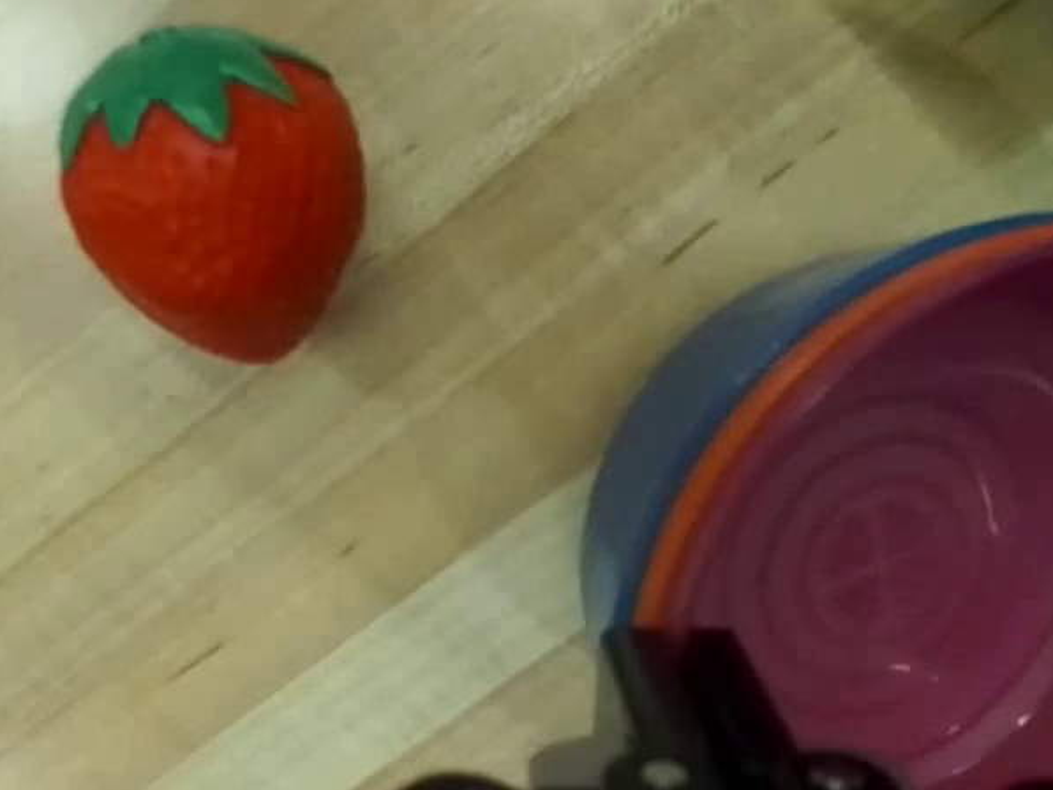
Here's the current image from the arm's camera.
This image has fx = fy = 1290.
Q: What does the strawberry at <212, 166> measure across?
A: Approx. 4.4cm.
